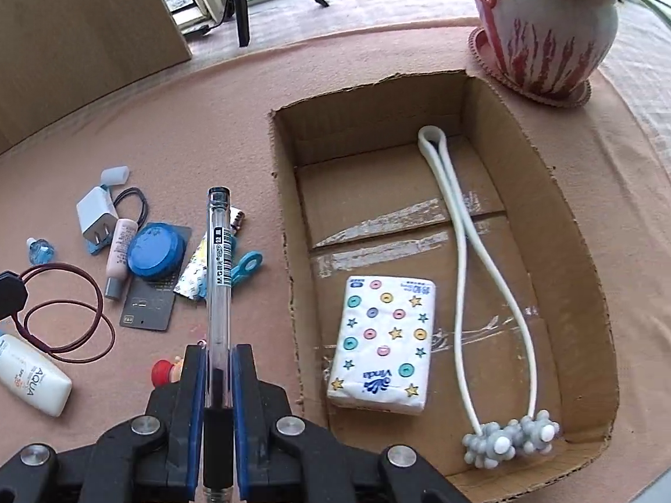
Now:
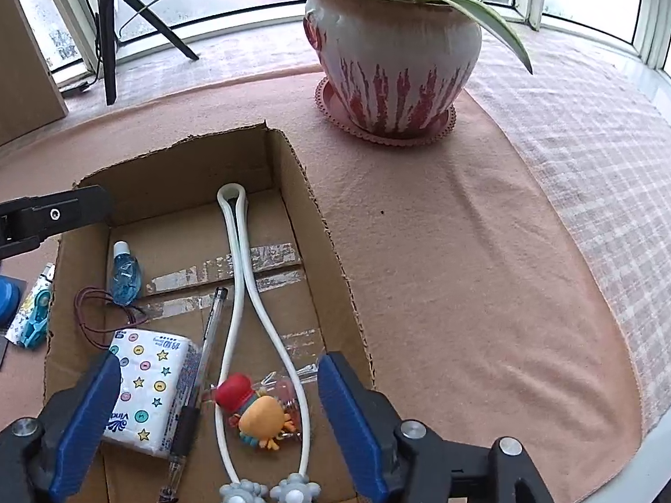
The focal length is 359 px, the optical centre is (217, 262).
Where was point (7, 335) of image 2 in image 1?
[177, 288]
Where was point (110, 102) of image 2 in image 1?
[243, 44]
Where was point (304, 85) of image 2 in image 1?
[453, 38]
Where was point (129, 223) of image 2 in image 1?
[318, 162]
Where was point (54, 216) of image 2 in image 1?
moved
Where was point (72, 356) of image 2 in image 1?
[305, 306]
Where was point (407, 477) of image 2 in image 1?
on the gripper
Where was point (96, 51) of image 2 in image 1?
out of view
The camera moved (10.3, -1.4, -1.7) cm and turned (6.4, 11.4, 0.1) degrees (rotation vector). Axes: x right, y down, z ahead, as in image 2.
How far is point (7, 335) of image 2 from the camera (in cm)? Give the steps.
Same point in image 1: (177, 288)
Lens distortion: too large to triangulate
Estimated depth ≈ 27.5 cm
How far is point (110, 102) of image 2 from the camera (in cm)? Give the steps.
Same point in image 1: (243, 44)
Lens distortion: too large to triangulate
Estimated depth ≈ 46.1 cm
